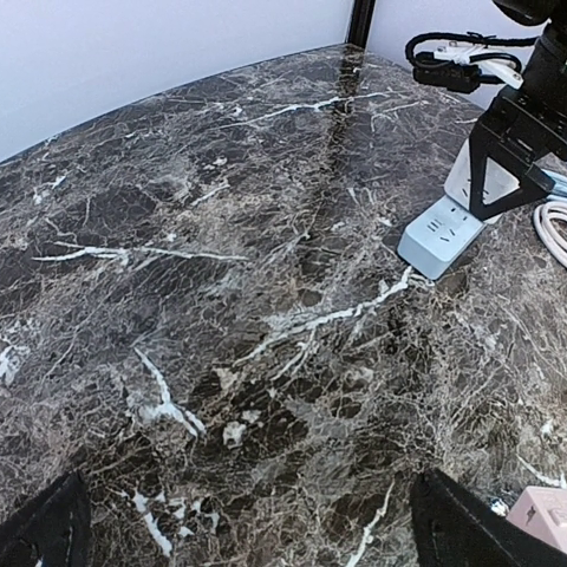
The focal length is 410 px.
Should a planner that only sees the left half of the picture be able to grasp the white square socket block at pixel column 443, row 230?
no
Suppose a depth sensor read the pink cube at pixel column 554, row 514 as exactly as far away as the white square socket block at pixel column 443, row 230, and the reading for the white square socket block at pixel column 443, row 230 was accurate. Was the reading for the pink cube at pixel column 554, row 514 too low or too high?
too high
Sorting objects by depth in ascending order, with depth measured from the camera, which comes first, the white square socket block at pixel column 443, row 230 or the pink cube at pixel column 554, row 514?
the pink cube
